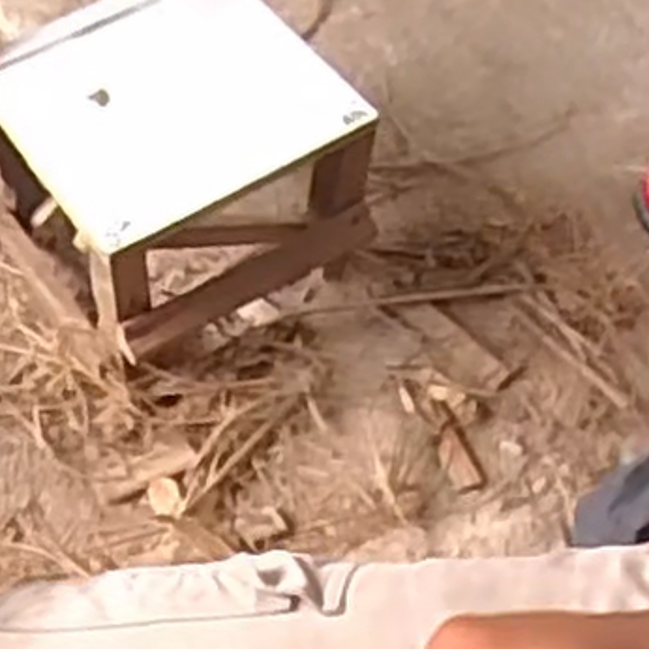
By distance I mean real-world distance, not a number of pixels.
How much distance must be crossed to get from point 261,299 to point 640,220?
448 mm

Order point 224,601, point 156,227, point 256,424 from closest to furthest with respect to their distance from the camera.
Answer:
point 224,601
point 156,227
point 256,424

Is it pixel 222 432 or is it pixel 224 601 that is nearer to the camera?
pixel 224 601

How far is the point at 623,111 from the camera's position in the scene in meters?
1.56

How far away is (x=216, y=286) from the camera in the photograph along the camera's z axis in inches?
49.27

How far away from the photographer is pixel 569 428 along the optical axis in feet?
4.13

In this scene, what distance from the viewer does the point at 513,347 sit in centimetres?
130.0

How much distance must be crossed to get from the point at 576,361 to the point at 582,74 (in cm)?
44.6

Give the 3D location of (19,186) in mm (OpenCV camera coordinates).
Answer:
(-298, -135, 1233)

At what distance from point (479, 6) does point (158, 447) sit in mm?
780

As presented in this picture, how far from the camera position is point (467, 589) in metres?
0.51

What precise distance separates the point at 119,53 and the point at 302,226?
0.852ft

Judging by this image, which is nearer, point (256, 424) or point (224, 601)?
point (224, 601)

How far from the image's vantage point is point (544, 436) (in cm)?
124.9

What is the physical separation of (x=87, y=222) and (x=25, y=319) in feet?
0.64

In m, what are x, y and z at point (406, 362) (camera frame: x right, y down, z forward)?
(0.079, 0.038, 1.281)

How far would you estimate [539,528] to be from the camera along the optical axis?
118.2 cm

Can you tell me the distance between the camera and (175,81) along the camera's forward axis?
1.19 m

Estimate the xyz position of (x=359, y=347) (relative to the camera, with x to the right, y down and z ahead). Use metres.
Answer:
(0.033, 0.023, 1.282)

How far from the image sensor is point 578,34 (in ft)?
5.38

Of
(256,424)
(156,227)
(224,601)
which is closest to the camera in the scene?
(224,601)
